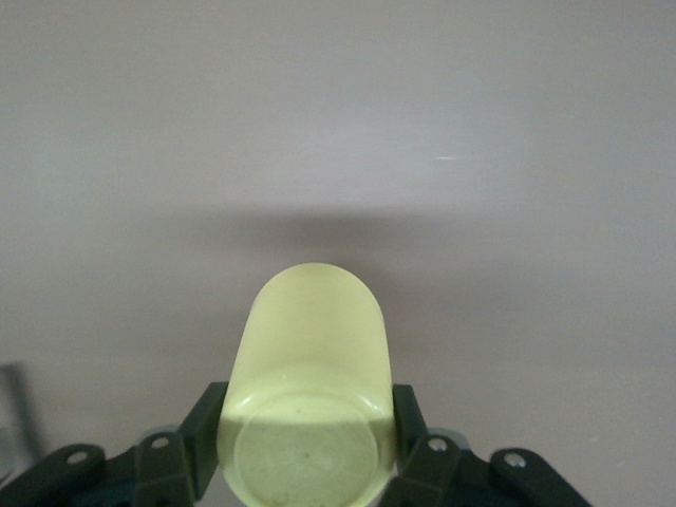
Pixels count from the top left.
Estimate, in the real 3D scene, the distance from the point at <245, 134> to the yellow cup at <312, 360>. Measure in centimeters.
22.8 centimetres
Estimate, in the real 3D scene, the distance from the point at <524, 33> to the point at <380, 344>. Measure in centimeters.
26.4 centimetres
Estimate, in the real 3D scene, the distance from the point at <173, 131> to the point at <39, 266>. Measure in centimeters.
15.9 centimetres
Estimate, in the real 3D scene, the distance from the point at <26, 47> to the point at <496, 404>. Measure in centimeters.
46.2 centimetres
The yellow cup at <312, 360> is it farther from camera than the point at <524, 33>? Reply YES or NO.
NO
